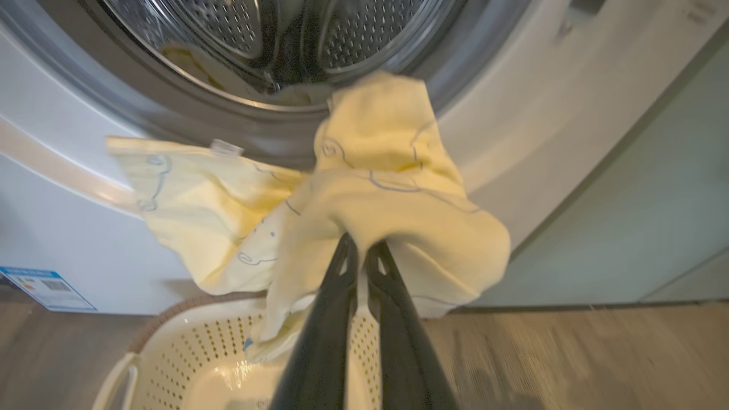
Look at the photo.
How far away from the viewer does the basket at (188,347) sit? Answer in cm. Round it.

About 33 centimeters.

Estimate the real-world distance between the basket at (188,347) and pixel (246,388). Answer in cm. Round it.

About 11 centimeters.

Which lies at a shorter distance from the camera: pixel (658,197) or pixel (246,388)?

Pixel (658,197).

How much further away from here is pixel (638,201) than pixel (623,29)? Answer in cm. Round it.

About 12 centimeters.

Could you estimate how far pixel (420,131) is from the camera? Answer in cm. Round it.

About 20 centimeters.

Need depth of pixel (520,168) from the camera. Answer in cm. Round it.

About 24 centimeters.

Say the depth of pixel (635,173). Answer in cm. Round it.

About 26 centimeters.

